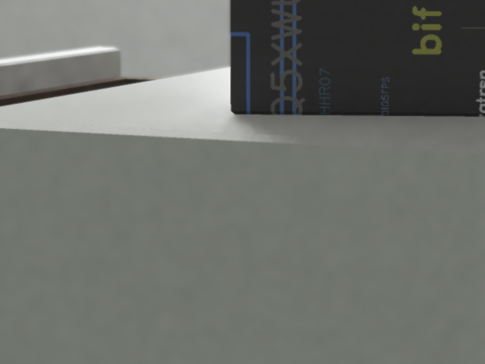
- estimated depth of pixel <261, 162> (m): 0.302
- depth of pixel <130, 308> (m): 0.317
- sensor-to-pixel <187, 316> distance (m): 0.312
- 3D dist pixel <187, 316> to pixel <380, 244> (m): 0.042
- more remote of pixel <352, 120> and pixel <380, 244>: pixel <352, 120>
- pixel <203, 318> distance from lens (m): 0.311
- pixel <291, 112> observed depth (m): 0.349
